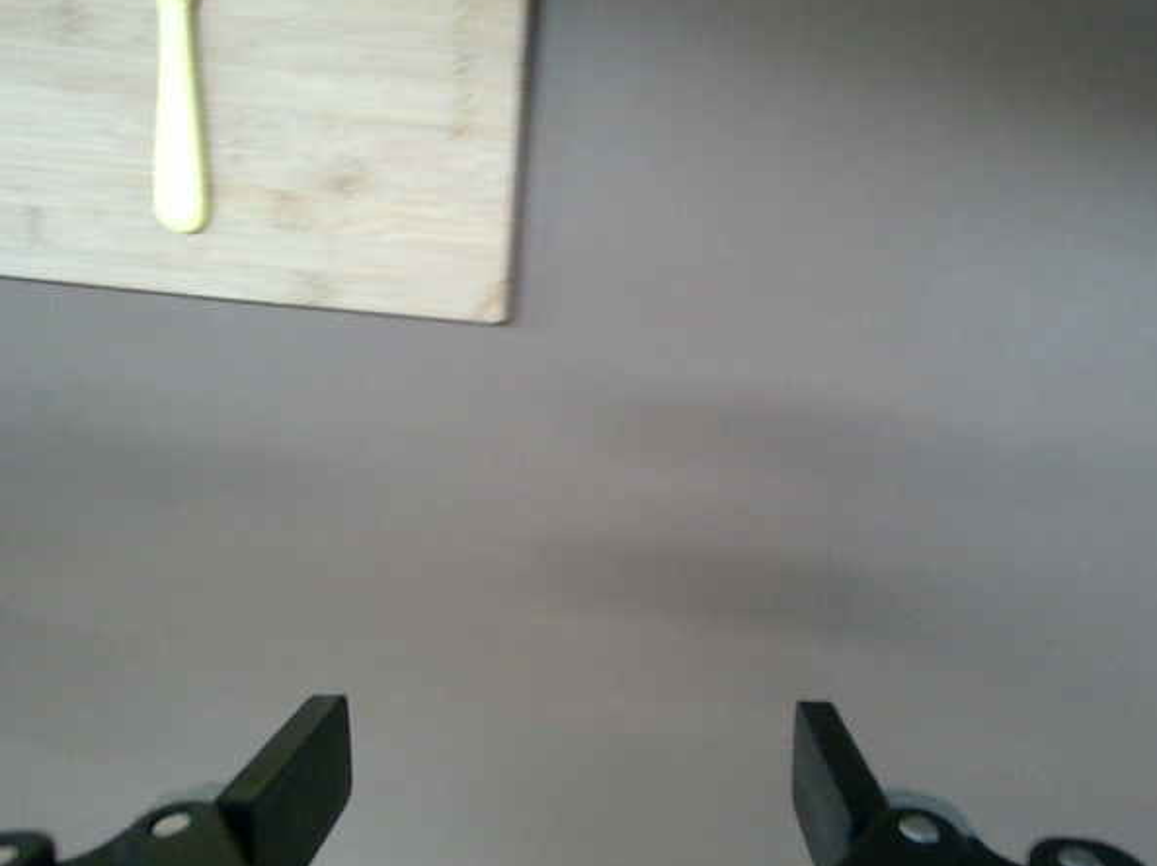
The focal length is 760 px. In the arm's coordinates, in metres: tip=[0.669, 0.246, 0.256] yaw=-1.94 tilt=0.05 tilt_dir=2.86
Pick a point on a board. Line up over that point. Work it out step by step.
Board: at (295, 145)
Going straight down, the gripper lands at: (602, 470)
Gap right in the picture ≈ -0.146 m
Gap up in the picture ≈ 0.169 m
Picture right, in the arm's axes = (cos(yaw), sin(yaw)) = (cos(-1.94), sin(-1.94)) = (-0.361, -0.933)
Picture up, in the arm's axes = (-sin(yaw), cos(yaw)) = (0.933, -0.361)
Move = gap right × picture right + gap up × picture up = -0.146 × (-0.361, -0.933) + 0.169 × (0.933, -0.361) = (0.210, 0.075) m
New position = tip + move = (0.669, 0.246) + (0.210, 0.075) = (0.879, 0.321) m
Distance to move = √(0.210² + 0.075²) = 0.223 m
Lined up to begin with (within 0.02 m)? 0.223 ≥ 0.02, so no
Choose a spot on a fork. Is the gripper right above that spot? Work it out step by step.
Fork: at (178, 106)
Going straight down, the gripper lands at: (602, 470)
Gap right in the picture ≈ -0.199 m
Gap up in the picture ≈ 0.187 m
Picture right, in the arm's axes = (cos(yaw), sin(yaw)) = (cos(-1.94), sin(-1.94)) = (-0.361, -0.933)
Picture up, in the arm's axes = (-sin(yaw), cos(yaw)) = (0.933, -0.361)
Move = gap right × picture right + gap up × picture up = -0.199 × (-0.361, -0.933) + 0.187 × (0.933, -0.361) = (0.246, 0.118) m
New position = tip + move = (0.669, 0.246) + (0.246, 0.118) = (0.915, 0.364) m
Distance to move = √(0.246² + 0.118²) = 0.273 m
Lined up (within 0.02 m)? 0.273 ≥ 0.02, so no
